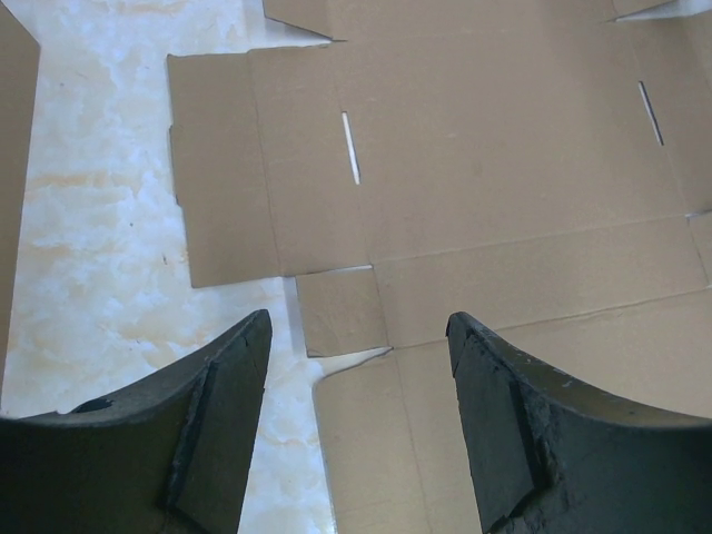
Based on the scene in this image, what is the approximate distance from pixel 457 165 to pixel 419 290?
102 mm

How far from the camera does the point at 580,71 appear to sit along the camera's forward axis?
1.183ft

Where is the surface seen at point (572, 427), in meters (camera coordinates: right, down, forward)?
(0.031, 0.024, 0.064)

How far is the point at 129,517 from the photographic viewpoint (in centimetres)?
6.5

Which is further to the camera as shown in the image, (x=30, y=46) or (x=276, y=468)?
(x=30, y=46)

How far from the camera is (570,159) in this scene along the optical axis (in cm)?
34.2

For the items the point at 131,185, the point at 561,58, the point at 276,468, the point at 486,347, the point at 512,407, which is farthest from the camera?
the point at 561,58

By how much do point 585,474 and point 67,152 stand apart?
13.98 inches

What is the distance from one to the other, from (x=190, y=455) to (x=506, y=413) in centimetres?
6.4

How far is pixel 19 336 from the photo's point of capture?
27.3 centimetres

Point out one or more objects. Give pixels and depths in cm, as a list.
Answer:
- box (467, 168): 33.1 cm

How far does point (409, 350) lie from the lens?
0.974ft

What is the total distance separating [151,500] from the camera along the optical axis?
68 mm

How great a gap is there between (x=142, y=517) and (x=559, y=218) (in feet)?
1.082

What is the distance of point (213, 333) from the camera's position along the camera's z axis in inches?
11.26

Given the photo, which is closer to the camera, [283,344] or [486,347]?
[486,347]

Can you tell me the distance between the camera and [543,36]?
36.4cm

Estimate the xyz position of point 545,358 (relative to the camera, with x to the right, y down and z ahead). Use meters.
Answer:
(0.130, 0.064, 0.306)
